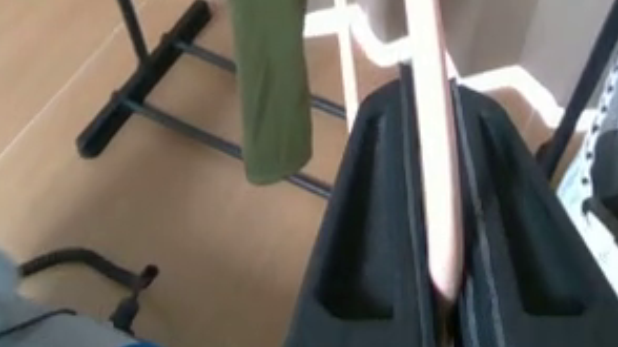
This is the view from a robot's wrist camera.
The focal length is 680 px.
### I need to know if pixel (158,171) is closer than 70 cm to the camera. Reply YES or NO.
NO

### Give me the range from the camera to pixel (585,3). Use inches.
Depth: 40.5 in.

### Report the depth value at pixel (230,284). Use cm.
109.3 cm or so.

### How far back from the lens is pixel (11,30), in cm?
Estimated at 132.3 cm.

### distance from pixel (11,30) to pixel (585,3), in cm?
Around 103.4 cm.

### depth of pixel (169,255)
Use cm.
112.6 cm, roughly.

